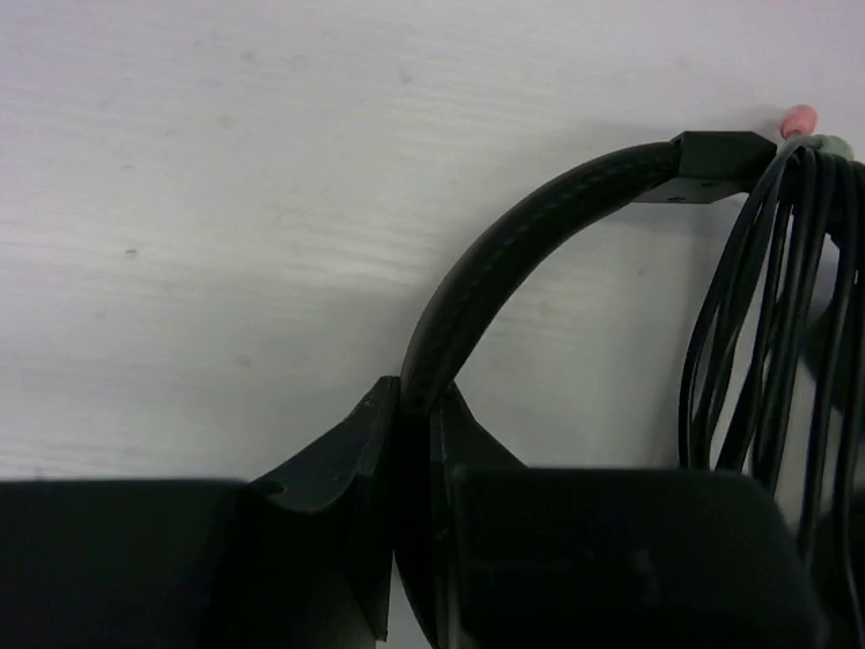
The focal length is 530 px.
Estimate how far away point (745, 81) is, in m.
0.166
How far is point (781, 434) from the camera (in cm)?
12.2
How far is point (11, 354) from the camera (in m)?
0.131
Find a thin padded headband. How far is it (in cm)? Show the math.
Position in the image: (602, 185)
Opposite edges: (401, 376), (638, 146)
Size in the image = sqrt((638 - 401)**2 + (376 - 146)**2) = 330 px
Actual size ~ 7.2 cm
Depth = focal length * actual size / size in the image = 530 * 7.2 / 330 = 11.6 cm
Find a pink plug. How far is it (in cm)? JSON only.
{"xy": [800, 122], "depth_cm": 15.9}
